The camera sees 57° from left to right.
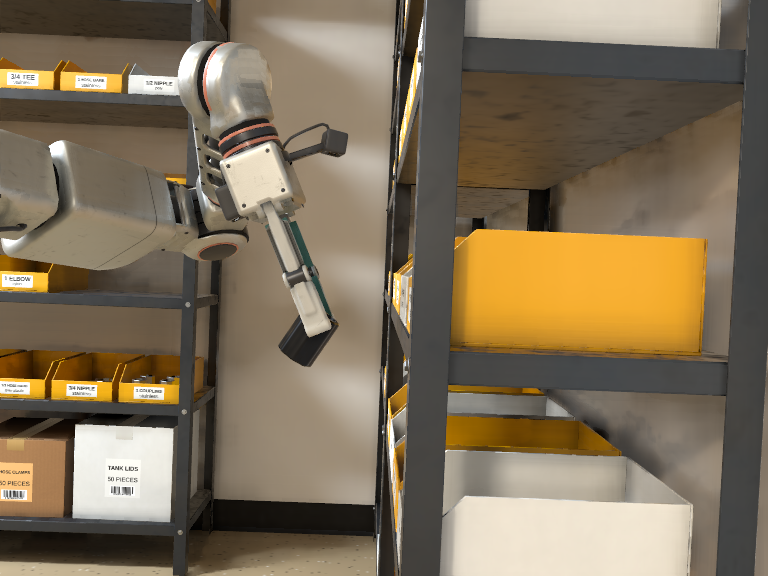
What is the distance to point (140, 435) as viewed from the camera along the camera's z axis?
2004 mm

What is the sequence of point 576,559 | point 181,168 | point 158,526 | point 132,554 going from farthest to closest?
point 181,168 → point 132,554 → point 158,526 → point 576,559

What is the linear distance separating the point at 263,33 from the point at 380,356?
1122 millimetres

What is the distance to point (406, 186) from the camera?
1443 millimetres

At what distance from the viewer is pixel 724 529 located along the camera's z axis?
62.2 centimetres

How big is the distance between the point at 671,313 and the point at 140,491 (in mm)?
1746

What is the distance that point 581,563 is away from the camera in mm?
665

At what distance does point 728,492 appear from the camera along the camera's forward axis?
62.1 centimetres

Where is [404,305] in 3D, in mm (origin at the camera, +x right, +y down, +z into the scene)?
(26, 22, 881)

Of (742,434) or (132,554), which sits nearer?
(742,434)

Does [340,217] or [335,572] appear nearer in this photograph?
[335,572]

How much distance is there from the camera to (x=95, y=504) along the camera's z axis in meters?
2.01

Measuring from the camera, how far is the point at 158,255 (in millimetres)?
2319

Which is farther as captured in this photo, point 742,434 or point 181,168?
point 181,168

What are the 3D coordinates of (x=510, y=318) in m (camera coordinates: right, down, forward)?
(0.118, 0.028, 0.659)

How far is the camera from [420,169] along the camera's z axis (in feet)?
2.00

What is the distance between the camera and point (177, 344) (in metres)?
2.33

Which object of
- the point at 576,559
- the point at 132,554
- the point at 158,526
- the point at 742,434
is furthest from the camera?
the point at 132,554

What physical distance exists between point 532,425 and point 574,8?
0.59 meters

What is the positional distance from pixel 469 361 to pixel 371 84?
1.85m

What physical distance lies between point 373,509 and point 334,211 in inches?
38.61

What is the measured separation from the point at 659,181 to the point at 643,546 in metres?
0.47

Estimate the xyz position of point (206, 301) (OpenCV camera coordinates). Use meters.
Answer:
(-0.534, 0.041, 2.128)
